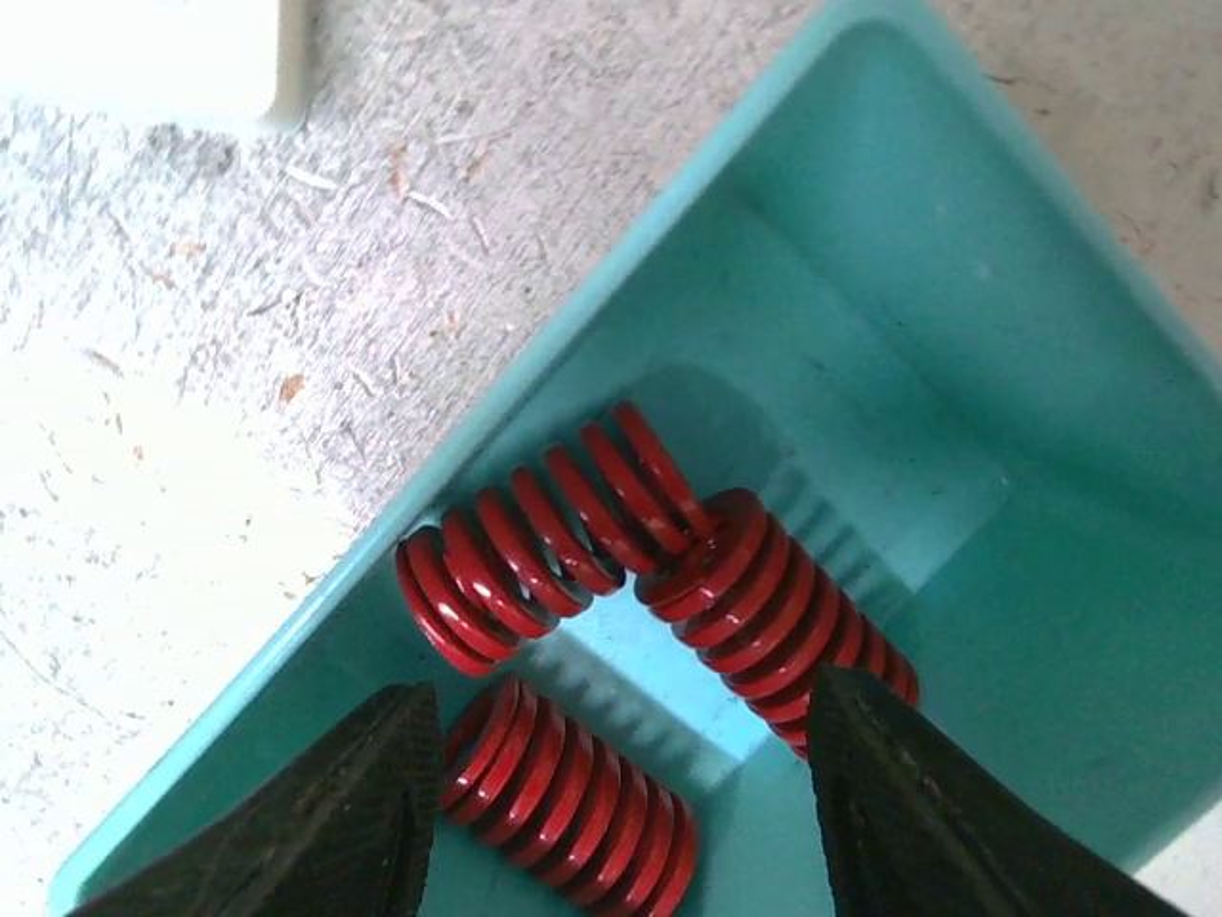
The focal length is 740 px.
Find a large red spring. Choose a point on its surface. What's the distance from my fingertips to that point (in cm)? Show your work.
Where the fingertips would meet: at (612, 711), depth ≈ 9.6 cm
Large red spring: at (489, 581), depth ≈ 12.9 cm
Forward = object depth - fingertip depth = 12.9 - 9.6 = 3.3 cm
Right of the fingertips ≈ -2.1 cm
Down from the fingertips ≈ -1.1 cm
Distance = sqrt(forward^2 + right^2 + down^2) = sqrt(3.3^2 + (-2.1)^2 + (-1.1)^2) = 4.1 cm
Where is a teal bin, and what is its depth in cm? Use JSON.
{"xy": [871, 319], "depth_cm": 14.9}
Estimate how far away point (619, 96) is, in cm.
13.8
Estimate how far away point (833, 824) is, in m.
0.089
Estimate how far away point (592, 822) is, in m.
0.142
